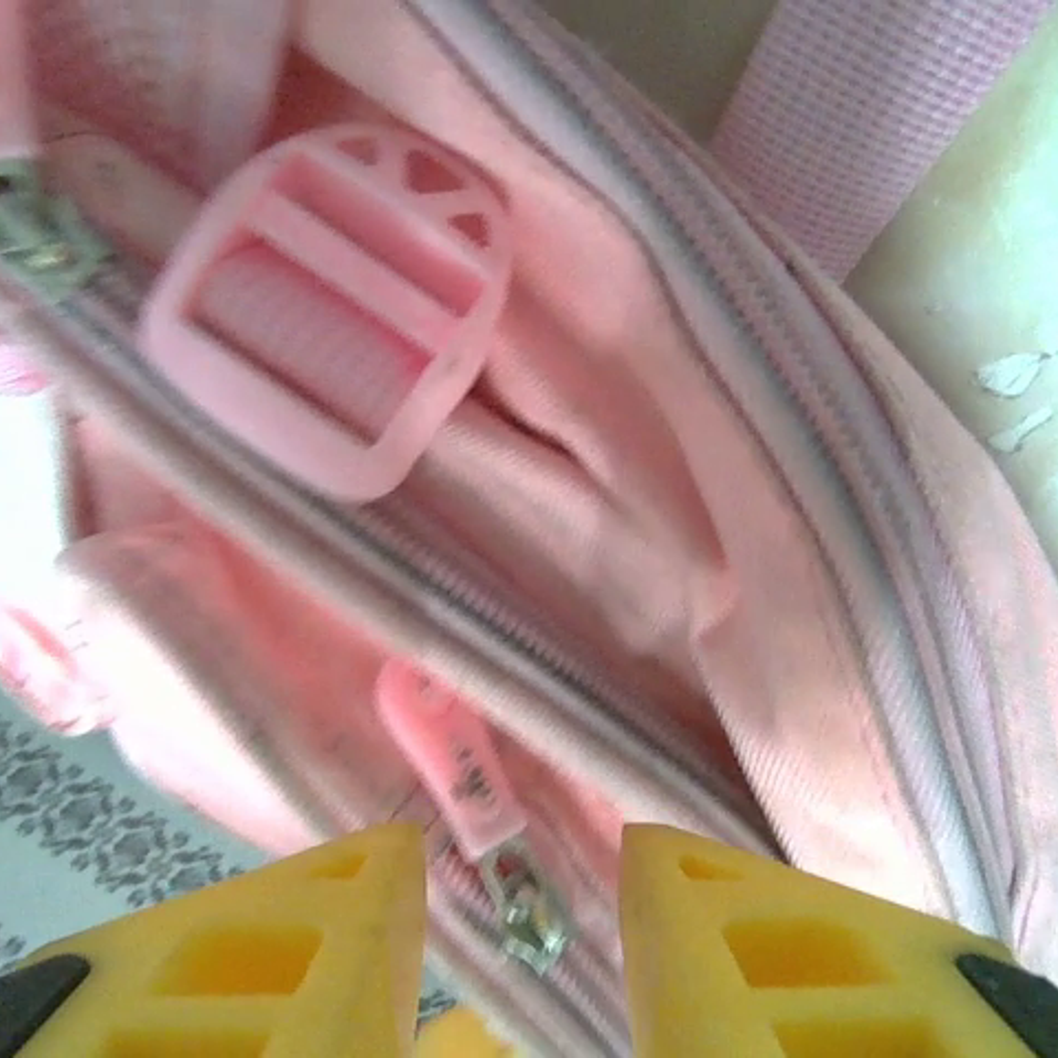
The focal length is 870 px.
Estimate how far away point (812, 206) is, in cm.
11.2
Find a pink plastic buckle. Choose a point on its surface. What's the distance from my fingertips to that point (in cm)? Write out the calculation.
Where the fingertips would meet: at (524, 866), depth: about 9.3 cm
Pink plastic buckle: at (325, 307), depth: about 9.4 cm
Ahead = object depth - fingertip depth = 9.4 - 9.3 = 0.1 cm
Right of the fingertips: about -2.2 cm
Down from the fingertips: about -6.1 cm
Straight-line distance = sqrt(ahead^2 + right^2 + down^2) = sqrt(0.1^2 + (-2.2)^2 + (-6.1)^2) = 6.5 cm
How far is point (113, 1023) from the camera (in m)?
0.056
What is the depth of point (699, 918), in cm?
6.9
